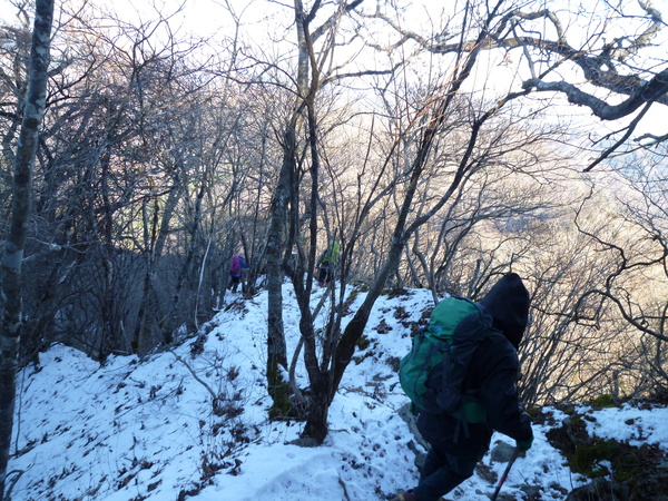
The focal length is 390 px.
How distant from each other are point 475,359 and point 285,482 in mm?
1708

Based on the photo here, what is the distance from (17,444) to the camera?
6391 mm

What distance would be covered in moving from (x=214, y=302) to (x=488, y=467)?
468 inches

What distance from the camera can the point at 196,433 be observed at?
471cm

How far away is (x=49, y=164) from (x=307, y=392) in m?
6.66

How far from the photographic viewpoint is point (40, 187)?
7.12 m

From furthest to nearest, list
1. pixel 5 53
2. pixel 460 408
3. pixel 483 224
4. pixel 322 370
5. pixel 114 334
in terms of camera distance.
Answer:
pixel 483 224 > pixel 114 334 > pixel 5 53 > pixel 322 370 > pixel 460 408

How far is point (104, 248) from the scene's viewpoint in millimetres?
8633

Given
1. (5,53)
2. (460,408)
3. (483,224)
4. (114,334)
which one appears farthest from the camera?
(483,224)

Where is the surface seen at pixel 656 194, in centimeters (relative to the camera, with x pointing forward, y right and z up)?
(596, 488, 85)

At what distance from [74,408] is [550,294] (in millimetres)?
9840

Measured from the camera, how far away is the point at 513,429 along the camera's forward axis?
217 centimetres

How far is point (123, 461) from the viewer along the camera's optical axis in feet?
15.8

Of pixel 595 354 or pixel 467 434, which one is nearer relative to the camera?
pixel 467 434

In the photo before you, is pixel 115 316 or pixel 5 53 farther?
pixel 115 316

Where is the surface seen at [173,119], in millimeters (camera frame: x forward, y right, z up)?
(8148, -3329, 2707)

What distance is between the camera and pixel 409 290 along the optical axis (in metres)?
9.09

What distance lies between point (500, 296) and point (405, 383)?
78cm

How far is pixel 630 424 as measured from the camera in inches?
139

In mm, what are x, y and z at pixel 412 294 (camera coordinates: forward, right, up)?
(8758, 1745, -978)

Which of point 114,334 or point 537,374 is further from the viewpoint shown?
point 114,334

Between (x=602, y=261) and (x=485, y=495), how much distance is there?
24.2ft

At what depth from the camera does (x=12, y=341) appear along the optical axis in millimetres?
4641
